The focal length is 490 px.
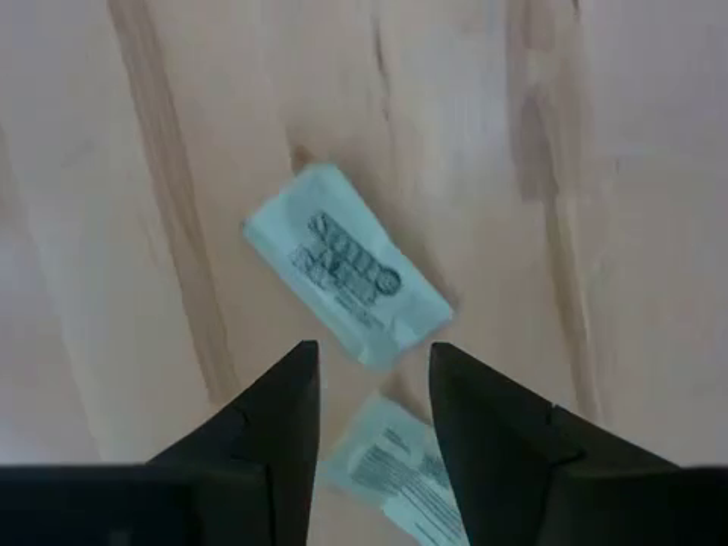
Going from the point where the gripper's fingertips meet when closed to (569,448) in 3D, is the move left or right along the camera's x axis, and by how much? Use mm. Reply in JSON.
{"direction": "right", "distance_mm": 23}

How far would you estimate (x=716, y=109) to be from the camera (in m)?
0.154

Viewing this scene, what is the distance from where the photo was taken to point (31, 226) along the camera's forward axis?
0.532 ft

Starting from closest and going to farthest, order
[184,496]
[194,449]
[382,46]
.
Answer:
[184,496], [194,449], [382,46]

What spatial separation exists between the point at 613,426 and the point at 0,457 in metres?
0.228

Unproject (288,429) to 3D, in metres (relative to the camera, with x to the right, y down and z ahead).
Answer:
(-0.010, 0.022, 0.067)

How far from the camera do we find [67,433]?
0.580ft

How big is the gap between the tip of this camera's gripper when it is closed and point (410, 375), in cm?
6.3

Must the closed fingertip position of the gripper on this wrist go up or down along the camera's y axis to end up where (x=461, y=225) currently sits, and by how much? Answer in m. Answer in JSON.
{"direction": "up", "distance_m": 0.035}

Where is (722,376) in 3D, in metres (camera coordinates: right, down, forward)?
(0.119, 0.035, 0.170)

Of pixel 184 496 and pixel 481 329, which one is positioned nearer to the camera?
pixel 184 496

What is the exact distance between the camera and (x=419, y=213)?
0.524 ft

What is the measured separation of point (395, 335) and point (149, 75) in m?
0.117

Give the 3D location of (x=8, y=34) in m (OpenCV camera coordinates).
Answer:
(-0.115, -0.077, 0.151)

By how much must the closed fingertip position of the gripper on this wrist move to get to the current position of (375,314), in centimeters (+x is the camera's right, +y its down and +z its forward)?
(0.1, -0.6, 5.5)

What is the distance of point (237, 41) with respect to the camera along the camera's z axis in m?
0.151

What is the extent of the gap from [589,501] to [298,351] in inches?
2.36

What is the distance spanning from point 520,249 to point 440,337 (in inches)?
1.52

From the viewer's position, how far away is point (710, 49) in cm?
15.1

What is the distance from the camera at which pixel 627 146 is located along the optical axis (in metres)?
0.156

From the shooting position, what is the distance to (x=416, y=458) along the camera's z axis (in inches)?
6.87

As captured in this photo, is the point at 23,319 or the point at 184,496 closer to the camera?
the point at 184,496

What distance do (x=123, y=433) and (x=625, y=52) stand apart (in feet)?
0.691

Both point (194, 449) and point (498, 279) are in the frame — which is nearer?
point (194, 449)

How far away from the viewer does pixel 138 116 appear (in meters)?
0.155

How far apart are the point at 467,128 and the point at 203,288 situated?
0.101 m

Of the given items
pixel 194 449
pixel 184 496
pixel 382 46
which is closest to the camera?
pixel 184 496
